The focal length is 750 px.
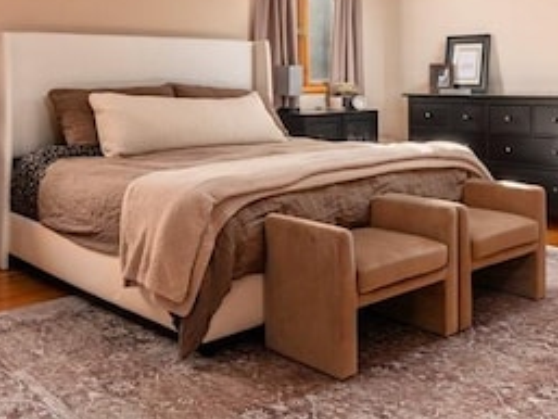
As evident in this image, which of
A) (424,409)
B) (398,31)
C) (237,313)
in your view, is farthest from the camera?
(398,31)

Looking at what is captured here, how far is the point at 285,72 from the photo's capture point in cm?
586

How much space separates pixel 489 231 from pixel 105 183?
1828mm

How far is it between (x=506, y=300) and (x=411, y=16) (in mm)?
3734

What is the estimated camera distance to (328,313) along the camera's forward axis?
2903 mm

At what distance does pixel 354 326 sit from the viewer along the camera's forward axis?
2.89 metres

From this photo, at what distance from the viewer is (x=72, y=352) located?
3270 mm

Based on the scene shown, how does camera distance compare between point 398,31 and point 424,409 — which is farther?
point 398,31

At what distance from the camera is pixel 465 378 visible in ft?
9.63

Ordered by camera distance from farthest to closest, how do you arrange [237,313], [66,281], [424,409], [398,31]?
[398,31], [66,281], [237,313], [424,409]

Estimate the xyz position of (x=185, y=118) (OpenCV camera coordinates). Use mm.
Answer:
(-567, -565, 4525)

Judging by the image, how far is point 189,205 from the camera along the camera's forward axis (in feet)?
9.95

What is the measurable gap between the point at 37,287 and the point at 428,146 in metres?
2.30

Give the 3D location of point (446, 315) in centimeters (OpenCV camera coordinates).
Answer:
(72, 44, 331)

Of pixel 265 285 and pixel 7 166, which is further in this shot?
pixel 7 166

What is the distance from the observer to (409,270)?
10.1 feet

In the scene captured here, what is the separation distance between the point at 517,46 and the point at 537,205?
268 cm

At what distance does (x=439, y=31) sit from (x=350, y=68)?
0.88 metres

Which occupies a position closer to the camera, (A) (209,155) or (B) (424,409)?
(B) (424,409)

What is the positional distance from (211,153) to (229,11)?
1.91 meters

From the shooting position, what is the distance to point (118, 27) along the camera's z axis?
17.0 feet

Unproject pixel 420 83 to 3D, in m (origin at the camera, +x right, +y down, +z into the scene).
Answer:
(1.33, -1.19, 6.87)

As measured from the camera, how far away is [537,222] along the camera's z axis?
3.77 m
